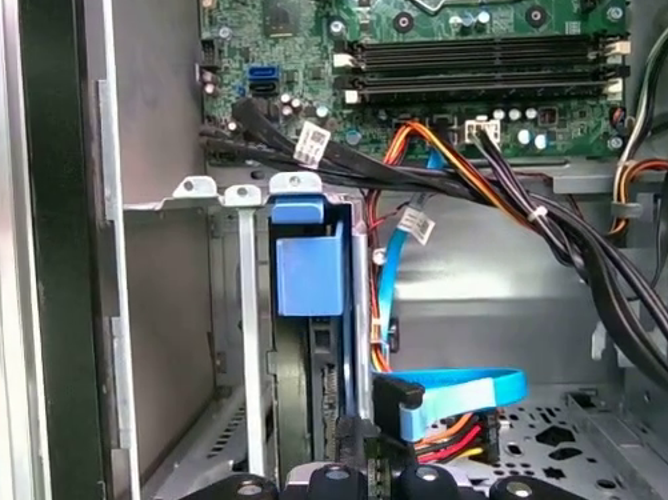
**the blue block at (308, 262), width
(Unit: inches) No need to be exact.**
Something like 1 in.

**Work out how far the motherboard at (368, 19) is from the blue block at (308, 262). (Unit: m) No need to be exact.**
I get 0.19 m.

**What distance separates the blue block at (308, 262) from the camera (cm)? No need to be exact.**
Maybe 18 cm.

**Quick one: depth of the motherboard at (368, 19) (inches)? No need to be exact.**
It's 12 in away.

